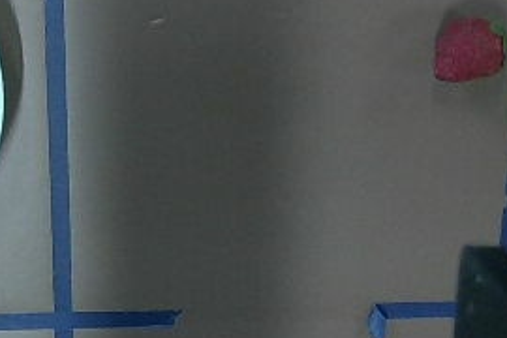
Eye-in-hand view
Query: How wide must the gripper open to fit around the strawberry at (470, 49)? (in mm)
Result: My estimate is 32mm.
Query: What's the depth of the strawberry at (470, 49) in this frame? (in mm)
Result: The camera is 417mm from the strawberry at (470, 49).
